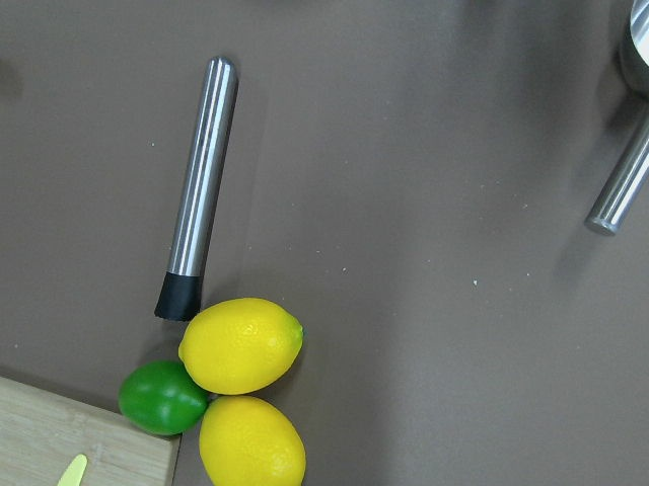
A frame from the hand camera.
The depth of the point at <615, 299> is 32.8 centimeters.
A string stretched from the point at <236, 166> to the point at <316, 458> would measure 23.9 centimeters.
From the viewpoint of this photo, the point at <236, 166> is 37.7 centimeters away.
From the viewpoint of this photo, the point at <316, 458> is 36.6 centimeters away.
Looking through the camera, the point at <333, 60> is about 36.3 centimeters away.
